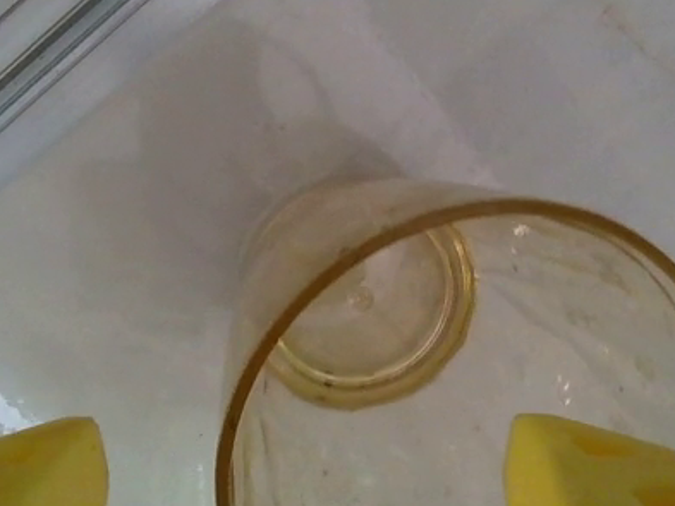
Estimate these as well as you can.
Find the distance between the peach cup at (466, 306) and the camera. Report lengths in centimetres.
About 17.1 centimetres
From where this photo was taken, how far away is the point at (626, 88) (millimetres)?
About 169 millimetres
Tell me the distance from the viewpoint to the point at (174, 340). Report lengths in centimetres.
About 16.1 centimetres
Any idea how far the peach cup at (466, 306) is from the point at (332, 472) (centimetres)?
About 5.5 centimetres
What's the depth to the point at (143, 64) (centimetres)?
About 14.5 centimetres
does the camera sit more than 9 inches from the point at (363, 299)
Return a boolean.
False
